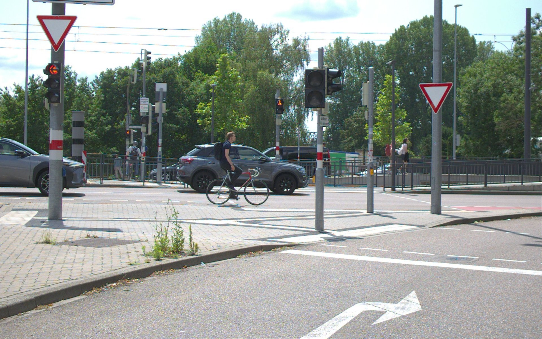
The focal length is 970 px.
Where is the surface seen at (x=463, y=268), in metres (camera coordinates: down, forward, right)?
(1.43, 13.59, 2.74)

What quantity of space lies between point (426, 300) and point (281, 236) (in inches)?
292

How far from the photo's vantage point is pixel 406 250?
15933 mm

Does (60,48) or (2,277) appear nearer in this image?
(2,277)

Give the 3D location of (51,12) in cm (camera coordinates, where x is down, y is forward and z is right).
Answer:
(-314, 1986, -446)

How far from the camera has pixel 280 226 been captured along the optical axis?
19.6 meters

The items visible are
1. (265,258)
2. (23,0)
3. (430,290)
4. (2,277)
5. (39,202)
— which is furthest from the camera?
(39,202)

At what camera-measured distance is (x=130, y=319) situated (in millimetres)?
8779

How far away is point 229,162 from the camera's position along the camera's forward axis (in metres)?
25.0

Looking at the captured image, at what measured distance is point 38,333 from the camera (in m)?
7.96

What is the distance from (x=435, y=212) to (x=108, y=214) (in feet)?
27.8

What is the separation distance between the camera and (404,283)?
11.8m

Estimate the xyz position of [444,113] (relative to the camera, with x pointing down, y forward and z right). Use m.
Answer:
(-1.26, 23.21, 4.20)

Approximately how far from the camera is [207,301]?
32.6 ft

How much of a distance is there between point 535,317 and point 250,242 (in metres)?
7.04

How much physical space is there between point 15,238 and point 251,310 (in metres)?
6.13

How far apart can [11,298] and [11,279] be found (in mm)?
1205

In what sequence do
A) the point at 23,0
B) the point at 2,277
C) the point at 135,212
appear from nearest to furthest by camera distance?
the point at 2,277 → the point at 23,0 → the point at 135,212

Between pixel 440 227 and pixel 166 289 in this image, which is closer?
pixel 166 289

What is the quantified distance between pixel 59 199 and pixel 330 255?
1290 cm

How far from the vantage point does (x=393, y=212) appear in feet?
81.4

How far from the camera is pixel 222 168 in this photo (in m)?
25.1

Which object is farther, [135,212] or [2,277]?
[135,212]
